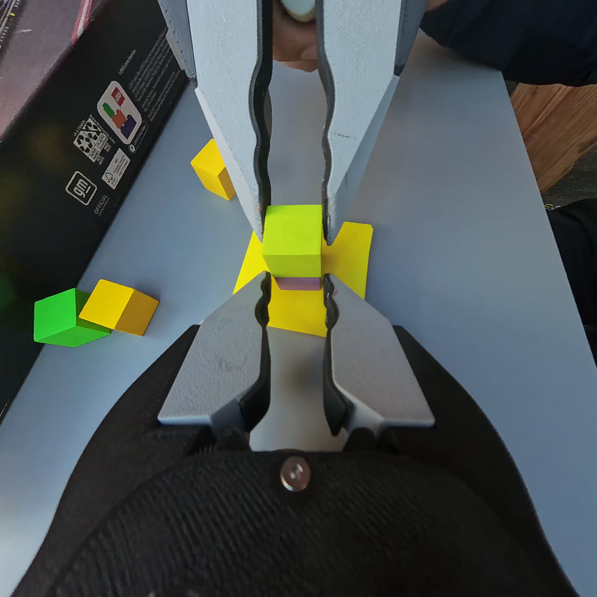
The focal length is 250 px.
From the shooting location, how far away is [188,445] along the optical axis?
0.058 m

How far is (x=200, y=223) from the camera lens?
0.614 feet

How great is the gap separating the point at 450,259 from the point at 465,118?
0.408ft

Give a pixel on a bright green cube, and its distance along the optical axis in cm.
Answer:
[58, 318], 14.5 cm

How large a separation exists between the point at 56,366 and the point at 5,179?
0.363 ft

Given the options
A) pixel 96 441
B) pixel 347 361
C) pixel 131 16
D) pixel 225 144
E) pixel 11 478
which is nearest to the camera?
pixel 96 441

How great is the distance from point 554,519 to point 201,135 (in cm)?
33.0

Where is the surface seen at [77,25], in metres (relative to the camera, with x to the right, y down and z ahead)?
(-0.133, -0.164, 0.151)

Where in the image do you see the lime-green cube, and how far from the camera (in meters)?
[292,239], 0.108 meters

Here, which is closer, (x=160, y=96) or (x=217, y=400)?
(x=217, y=400)

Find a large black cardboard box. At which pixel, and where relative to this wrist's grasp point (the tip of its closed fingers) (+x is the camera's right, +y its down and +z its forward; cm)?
(64,129), offset (-13.9, -8.5, -0.3)

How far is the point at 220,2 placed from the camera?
0.271 feet

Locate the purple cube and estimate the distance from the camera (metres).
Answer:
(298,283), 0.141 metres

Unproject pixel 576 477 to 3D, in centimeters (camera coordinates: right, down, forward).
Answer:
(13.5, 8.7, 12.1)

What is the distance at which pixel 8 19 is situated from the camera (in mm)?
165

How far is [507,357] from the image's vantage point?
14.1cm

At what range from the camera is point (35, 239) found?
0.488 feet

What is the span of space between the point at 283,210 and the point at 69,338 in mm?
152

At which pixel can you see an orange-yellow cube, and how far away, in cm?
[118,307], 14.4 cm

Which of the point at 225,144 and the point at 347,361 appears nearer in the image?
the point at 347,361

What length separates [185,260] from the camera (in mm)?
178

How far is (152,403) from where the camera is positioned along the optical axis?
0.067 meters
